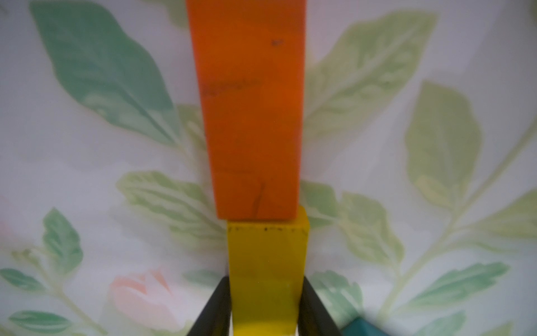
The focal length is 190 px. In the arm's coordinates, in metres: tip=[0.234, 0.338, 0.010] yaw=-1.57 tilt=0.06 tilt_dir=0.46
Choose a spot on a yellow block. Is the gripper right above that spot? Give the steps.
Yellow block: at (268, 262)
Where the gripper would land: (265, 279)
Offset right in the picture ≈ 0.001 m
Offset up in the picture ≈ 0.025 m
Picture right, in the arm's axes = (cos(yaw), sin(yaw)) = (cos(-1.57), sin(-1.57)) = (0.001, -1.000)
Picture up, in the arm's axes = (-sin(yaw), cos(yaw)) = (1.000, 0.001)
Move = offset right * picture right + offset up * picture up = 0.001 * (0.001, -1.000) + 0.025 * (1.000, 0.001) = (0.025, -0.001) m
Goal = tip + move = (0.234, 0.338) + (0.025, -0.001) = (0.259, 0.337) m
Length of the move = sqrt(0.025^2 + (-0.001)^2) = 0.025 m
Lined up (within 0.02 m)? 0.025 >= 0.02, so no
